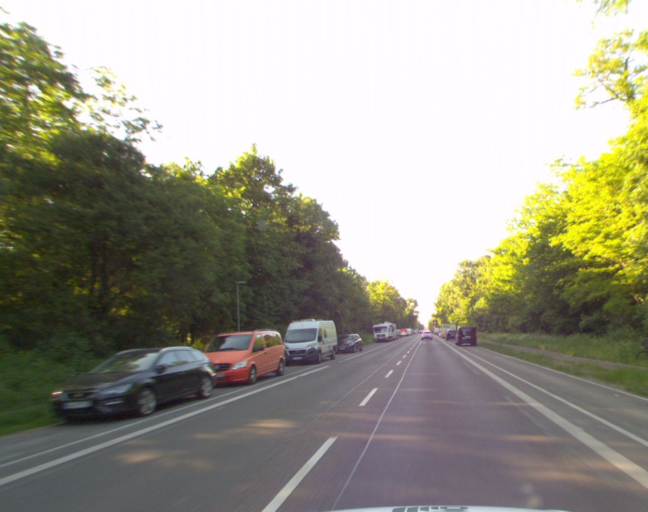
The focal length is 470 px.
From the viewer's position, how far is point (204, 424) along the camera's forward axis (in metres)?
8.77

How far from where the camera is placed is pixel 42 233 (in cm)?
1905

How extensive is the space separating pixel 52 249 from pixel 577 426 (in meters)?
18.5

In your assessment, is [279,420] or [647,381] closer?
[279,420]

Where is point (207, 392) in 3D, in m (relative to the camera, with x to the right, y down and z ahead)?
(-3.01, 3.68, 13.19)

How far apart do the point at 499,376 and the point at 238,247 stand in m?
24.2

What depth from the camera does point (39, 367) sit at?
1761cm

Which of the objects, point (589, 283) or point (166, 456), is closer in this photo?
point (166, 456)

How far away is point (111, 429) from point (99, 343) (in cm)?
1274

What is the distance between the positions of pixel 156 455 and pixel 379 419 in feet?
11.2

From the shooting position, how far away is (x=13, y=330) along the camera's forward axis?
757 inches

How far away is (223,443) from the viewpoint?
6.92 m

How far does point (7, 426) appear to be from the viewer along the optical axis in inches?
404

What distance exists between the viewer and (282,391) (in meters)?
13.2

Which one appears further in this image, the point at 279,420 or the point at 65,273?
the point at 65,273

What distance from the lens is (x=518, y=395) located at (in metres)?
9.76

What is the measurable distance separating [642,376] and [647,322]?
33.2ft

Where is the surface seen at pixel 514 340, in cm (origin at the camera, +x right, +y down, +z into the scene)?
(1869, 793, 4271)

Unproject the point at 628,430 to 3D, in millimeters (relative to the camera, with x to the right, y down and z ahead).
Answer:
(4400, 2452, 5801)

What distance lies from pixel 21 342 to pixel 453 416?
20765mm

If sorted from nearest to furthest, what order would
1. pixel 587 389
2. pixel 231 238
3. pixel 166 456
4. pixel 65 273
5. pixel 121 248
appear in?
pixel 166 456 < pixel 587 389 < pixel 121 248 < pixel 65 273 < pixel 231 238

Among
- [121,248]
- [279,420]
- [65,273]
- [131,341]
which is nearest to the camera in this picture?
[279,420]

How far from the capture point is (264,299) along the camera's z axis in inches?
1472
